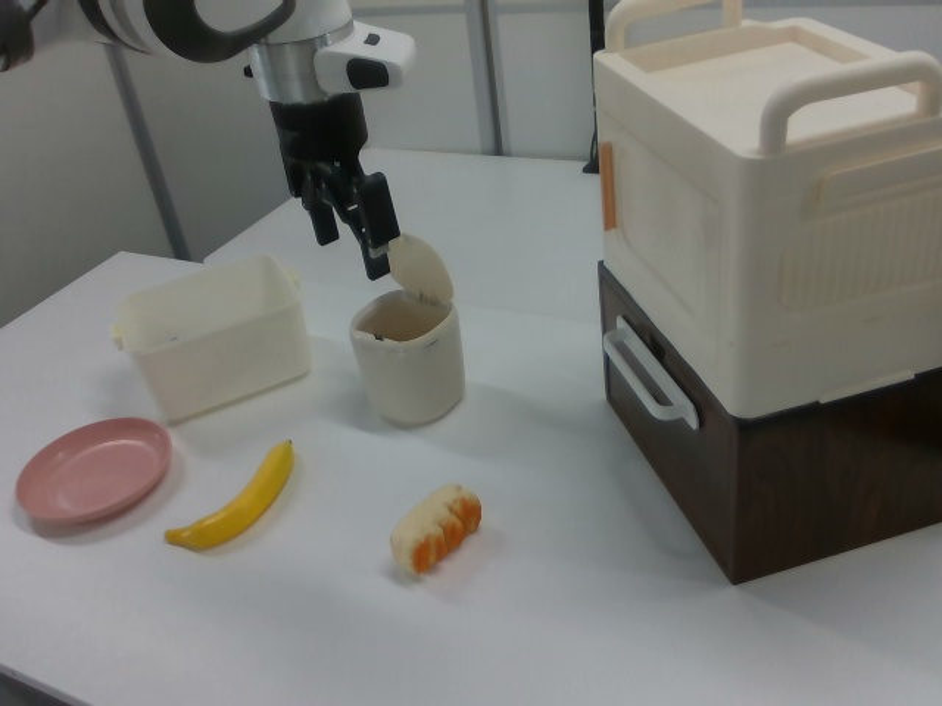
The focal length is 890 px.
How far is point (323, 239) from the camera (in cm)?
86.2
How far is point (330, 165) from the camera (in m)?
0.76
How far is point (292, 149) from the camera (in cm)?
74.1
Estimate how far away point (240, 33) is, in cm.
61.5
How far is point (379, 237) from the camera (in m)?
0.76
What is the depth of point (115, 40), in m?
0.66
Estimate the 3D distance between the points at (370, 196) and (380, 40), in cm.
12.3
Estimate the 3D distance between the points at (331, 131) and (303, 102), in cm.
3.1
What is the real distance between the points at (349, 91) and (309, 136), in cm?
5.3
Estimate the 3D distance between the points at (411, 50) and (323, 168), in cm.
12.8
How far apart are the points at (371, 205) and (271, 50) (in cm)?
14.2
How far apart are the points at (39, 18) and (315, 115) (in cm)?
20.5
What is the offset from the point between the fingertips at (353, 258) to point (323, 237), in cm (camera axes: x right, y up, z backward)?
-3.3, 2.2, -2.2
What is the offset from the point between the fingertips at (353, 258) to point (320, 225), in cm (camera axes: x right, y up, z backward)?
-3.4, 3.2, -1.4
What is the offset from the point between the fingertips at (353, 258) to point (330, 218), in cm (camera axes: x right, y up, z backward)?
-2.5, 4.0, -1.8
